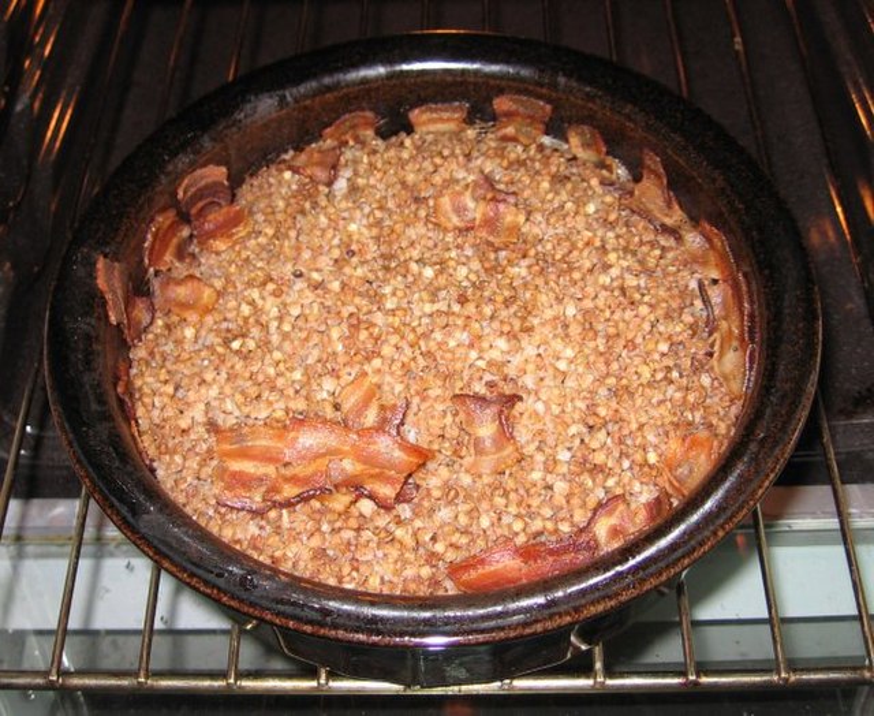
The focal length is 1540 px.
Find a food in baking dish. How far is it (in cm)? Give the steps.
Position in the image: (430, 351)
Endpoints: (124, 362), (747, 340)
Apparent size = √((747 - 124)² + (362 - 340)²) = 623 px
Real size ≈ 24.9 cm
Depth = focal length × real size / apparent size = 1540 × 24.9 / 623 = 61.6 cm
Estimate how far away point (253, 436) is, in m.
0.600
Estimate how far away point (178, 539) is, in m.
0.561
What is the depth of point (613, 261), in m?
0.636
